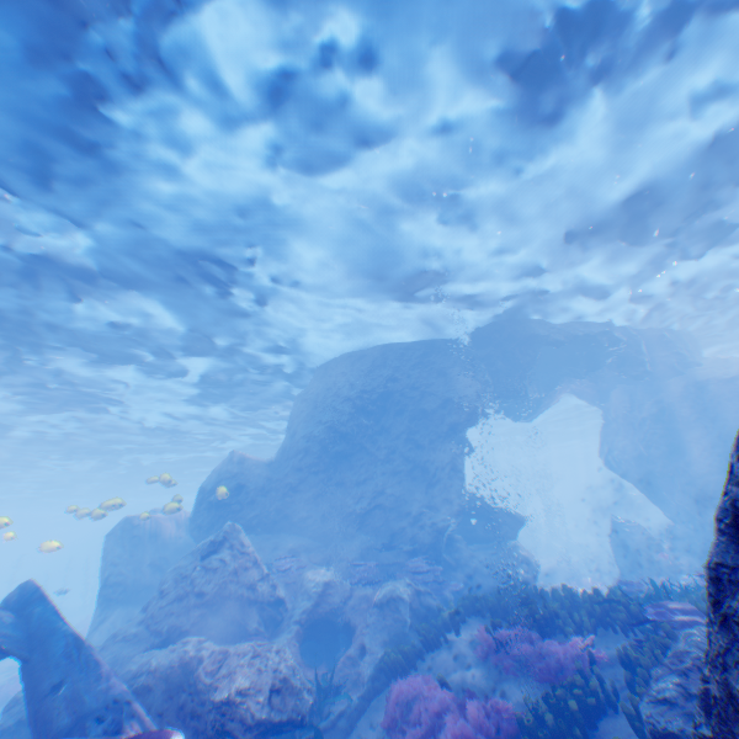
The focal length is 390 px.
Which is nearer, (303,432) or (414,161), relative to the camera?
(414,161)

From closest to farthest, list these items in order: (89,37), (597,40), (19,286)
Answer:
(89,37) < (597,40) < (19,286)

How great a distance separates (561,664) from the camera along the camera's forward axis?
8075mm

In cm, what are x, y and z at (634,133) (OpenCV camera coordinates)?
(672, -597, 989)

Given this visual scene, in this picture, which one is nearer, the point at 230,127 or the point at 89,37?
the point at 89,37

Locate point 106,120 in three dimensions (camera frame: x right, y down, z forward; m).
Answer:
(-5.38, -5.10, 8.07)

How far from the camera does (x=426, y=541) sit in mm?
15928

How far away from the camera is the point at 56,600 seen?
68.1m

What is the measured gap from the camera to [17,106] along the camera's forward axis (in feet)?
25.1

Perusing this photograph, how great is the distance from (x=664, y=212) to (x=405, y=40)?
34.8 ft

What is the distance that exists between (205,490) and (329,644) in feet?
27.4

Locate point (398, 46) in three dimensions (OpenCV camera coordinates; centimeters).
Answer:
(55, -614, 745)

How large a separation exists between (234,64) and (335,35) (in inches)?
77.7

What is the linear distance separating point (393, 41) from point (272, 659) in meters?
12.2

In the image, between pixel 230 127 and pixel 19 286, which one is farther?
pixel 19 286

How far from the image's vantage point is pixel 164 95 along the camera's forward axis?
7766mm

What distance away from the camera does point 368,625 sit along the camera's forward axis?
11061mm

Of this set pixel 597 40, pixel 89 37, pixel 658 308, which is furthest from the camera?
pixel 658 308

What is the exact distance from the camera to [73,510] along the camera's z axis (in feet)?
54.5

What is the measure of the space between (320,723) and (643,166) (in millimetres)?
16313

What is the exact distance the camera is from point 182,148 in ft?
29.0

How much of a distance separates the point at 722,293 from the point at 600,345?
6.23m

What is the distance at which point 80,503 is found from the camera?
54.6m
